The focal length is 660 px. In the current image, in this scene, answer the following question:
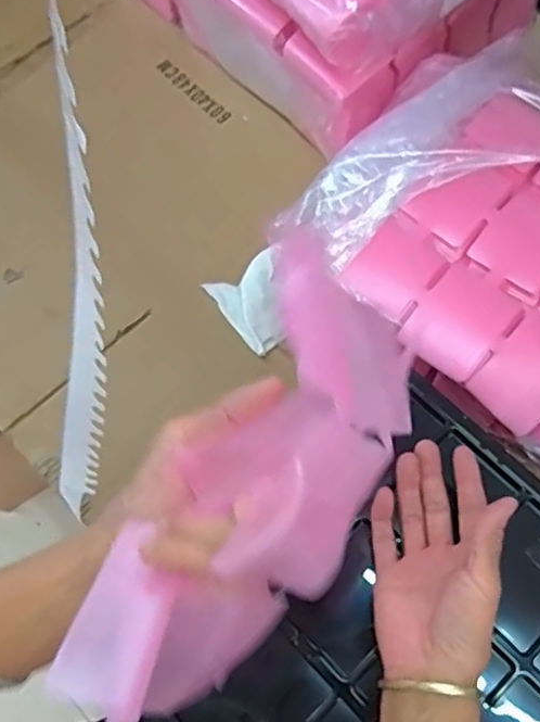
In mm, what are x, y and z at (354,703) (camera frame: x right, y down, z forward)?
(61, 250, 457)

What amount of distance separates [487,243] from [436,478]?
244 millimetres

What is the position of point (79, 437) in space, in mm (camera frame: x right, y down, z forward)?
(-131, 56, 483)

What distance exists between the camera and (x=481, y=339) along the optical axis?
0.553m

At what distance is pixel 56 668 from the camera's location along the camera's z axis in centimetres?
28.6

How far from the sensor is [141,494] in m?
0.345

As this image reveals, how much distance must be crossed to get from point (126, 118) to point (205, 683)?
0.736 metres

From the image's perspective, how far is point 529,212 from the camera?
23.69 inches

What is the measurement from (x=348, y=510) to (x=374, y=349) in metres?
0.128

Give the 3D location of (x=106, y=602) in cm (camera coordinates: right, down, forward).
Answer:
(-7.4, 11.2, 30.6)

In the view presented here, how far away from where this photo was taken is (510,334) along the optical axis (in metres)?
0.549

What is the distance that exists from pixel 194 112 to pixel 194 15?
0.103 metres

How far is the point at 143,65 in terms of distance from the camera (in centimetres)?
89.7

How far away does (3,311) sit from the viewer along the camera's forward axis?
0.779 m

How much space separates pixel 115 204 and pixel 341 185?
423 millimetres

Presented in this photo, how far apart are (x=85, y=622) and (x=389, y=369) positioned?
23.7 centimetres

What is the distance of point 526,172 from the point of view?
0.627 m

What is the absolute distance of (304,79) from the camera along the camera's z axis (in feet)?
2.369
